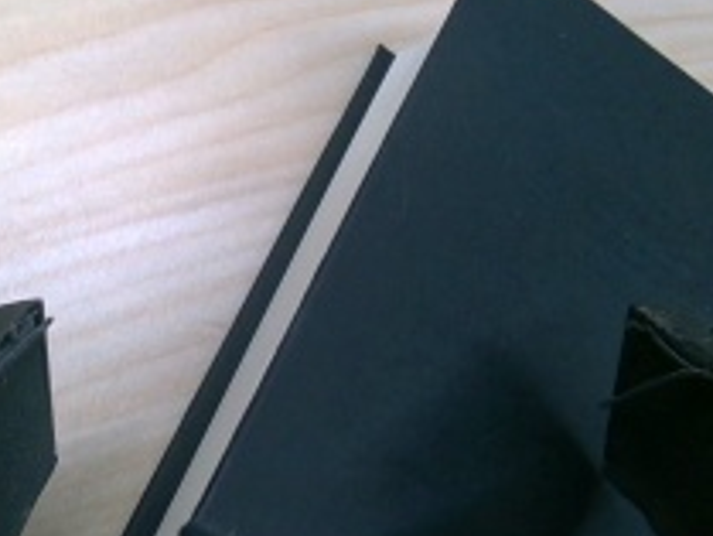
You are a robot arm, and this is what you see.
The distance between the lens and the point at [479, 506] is 97 mm.
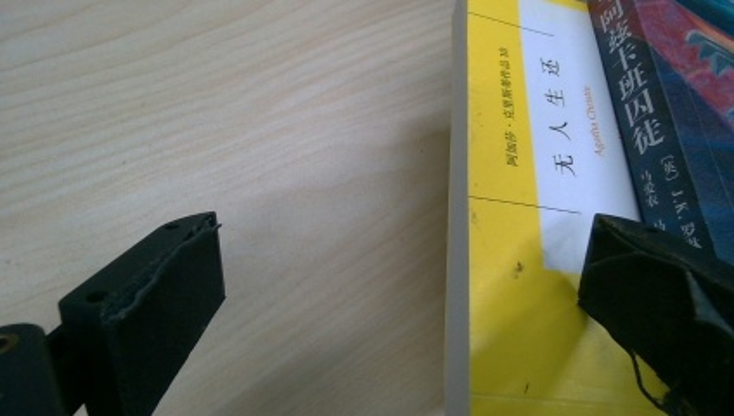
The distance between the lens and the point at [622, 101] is 133 mm.
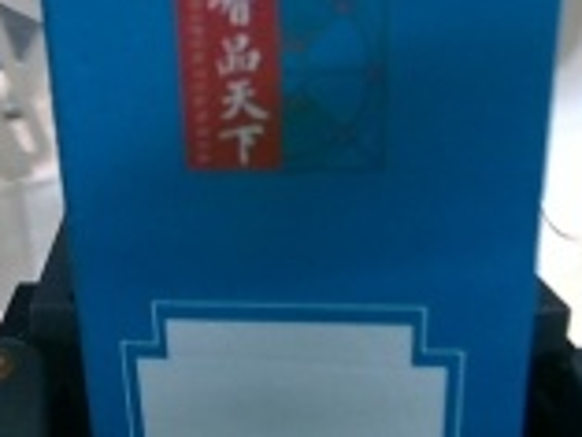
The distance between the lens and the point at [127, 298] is 65 mm.
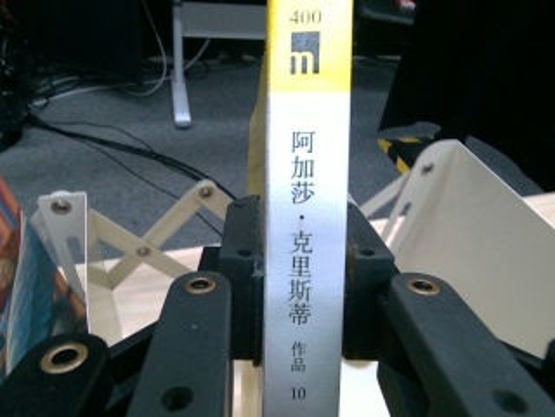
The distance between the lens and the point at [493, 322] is 238 mm.
